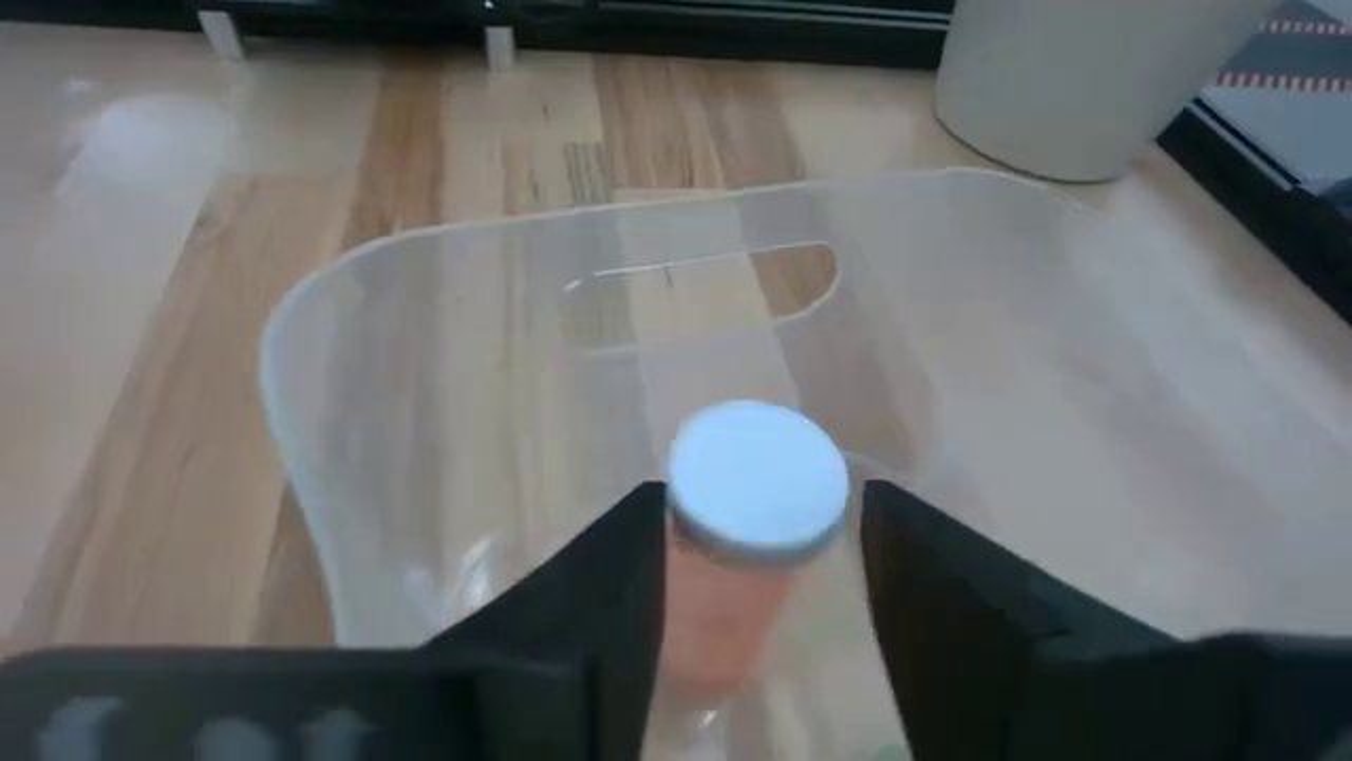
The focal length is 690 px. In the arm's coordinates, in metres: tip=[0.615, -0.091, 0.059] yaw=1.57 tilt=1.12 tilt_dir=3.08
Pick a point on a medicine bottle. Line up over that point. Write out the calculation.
Medicine bottle: pixel (744, 554)
Going straight down, the gripper lands at: (745, 501)
Error right in the image ≈ -0.002 m
Error up in the image ≈ -0.013 m
Image right, in the arm's axes = (cos(yaw), sin(yaw)) = (cos(1.57), sin(1.57)) = (0.001, 1.000)
Image up, in the arm's axes = (-sin(yaw), cos(yaw)) = (-1.000, 0.001)
Move = error right · image right + error up · image up = -0.002 · (0.001, 1.000) + (-0.013) · (-1.000, 0.001) = (0.013, -0.002) m
New position = tip + move = (0.615, -0.091) + (0.013, -0.002) = (0.628, -0.093) m
Length of the move = √(0.013² + (-0.002)²) = 0.013 m
Lined up to begin with (within 0.02 m)? 0.013 < 0.02, so yes
